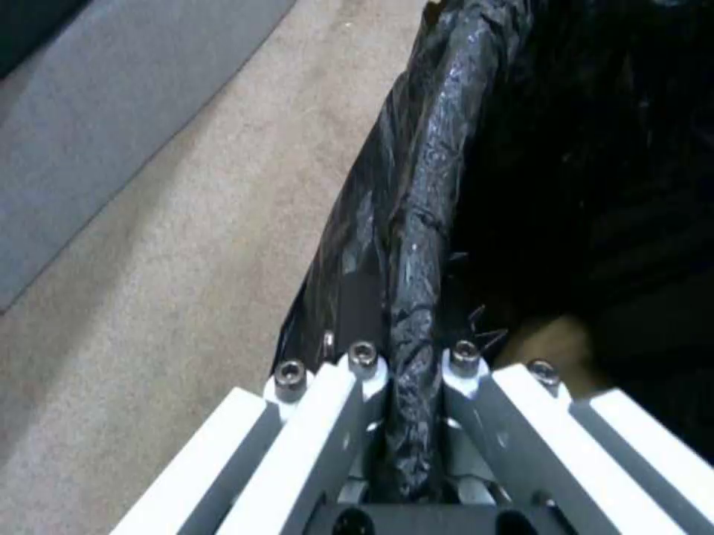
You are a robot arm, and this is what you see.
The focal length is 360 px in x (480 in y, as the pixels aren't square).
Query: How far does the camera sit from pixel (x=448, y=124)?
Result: 10.8 cm
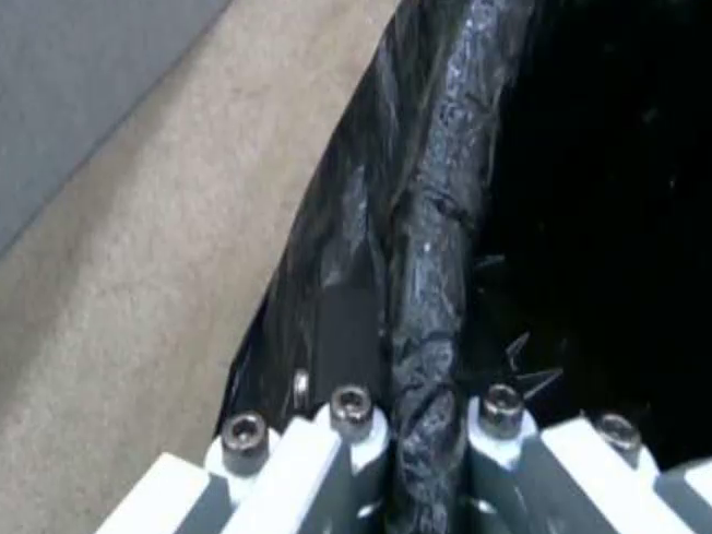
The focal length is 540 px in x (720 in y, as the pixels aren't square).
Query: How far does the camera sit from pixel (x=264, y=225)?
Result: 51.1 cm
